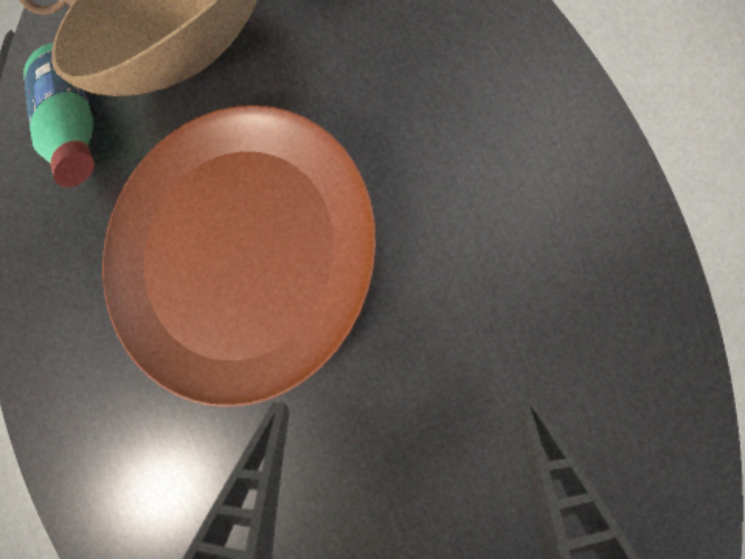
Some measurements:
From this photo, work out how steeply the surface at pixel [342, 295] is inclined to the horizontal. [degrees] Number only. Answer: 32
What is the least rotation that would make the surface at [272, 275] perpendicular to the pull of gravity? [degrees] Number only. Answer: 0
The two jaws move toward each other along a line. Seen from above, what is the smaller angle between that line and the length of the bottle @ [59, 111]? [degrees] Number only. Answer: 54
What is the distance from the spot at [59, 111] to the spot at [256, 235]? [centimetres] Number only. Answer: 17.4
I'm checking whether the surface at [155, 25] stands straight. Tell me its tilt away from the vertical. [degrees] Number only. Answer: 48
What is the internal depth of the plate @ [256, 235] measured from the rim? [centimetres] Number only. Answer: 1.5
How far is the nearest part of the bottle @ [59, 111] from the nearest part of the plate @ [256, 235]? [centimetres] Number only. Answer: 4.4
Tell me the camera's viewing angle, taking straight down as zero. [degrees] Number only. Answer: 8
